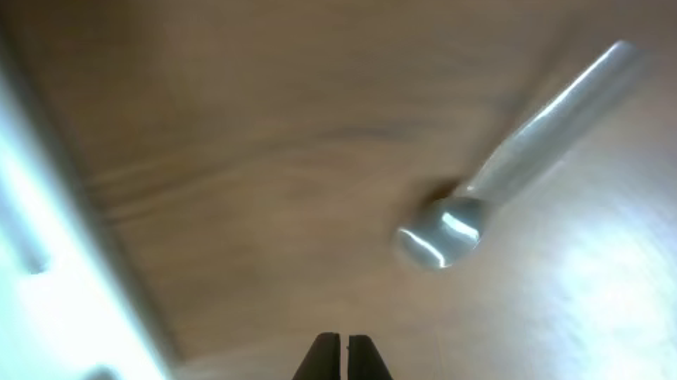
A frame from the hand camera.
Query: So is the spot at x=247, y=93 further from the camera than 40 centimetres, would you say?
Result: no
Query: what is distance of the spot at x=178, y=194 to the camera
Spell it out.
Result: twenty-four centimetres
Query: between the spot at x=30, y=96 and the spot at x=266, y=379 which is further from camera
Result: the spot at x=266, y=379
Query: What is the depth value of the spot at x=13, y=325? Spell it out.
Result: twenty-four centimetres
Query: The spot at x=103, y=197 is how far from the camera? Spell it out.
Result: twenty-four centimetres
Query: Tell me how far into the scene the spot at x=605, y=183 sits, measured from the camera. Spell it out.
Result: twenty-two centimetres
